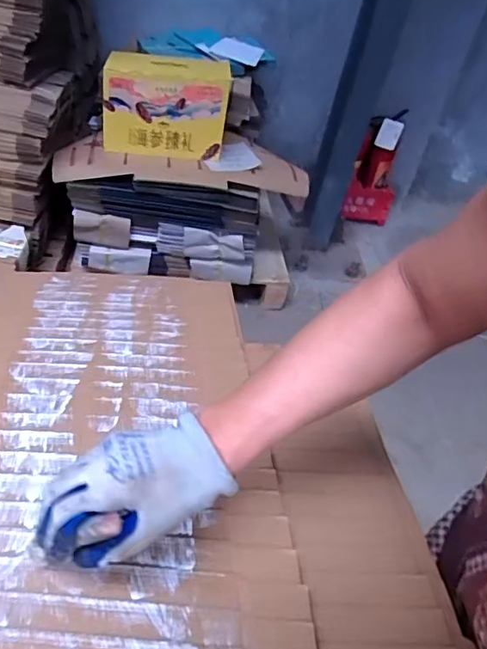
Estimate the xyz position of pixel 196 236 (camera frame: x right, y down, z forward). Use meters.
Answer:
(-0.169, -0.302, 1.775)

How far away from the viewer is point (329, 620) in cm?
48.7

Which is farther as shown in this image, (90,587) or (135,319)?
(135,319)

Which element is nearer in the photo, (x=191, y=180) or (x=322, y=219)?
(x=191, y=180)

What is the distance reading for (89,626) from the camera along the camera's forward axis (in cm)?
42.2

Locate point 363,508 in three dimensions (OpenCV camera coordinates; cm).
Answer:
(11.7, 18.8, 58.1)

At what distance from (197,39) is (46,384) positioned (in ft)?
6.661

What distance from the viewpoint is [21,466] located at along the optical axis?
0.518 meters

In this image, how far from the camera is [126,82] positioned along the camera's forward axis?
61.95 inches

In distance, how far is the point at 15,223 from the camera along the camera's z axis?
65.59 inches

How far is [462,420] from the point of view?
1699 mm

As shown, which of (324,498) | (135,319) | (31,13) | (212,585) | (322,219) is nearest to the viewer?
(212,585)

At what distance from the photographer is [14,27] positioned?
1.376 meters

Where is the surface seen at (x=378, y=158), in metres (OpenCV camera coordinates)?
(0.622, -0.804, 2.625)

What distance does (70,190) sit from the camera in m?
1.655

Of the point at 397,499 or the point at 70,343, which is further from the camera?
the point at 70,343

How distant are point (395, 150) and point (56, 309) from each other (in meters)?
2.311

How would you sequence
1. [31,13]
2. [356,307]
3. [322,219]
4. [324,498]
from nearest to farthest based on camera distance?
1. [356,307]
2. [324,498]
3. [31,13]
4. [322,219]

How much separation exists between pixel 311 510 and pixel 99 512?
0.270 metres

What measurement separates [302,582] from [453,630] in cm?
13.4

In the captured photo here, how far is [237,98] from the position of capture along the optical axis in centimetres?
196.6

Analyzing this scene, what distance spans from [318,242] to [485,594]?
2178 mm

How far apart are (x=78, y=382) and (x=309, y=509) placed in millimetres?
295
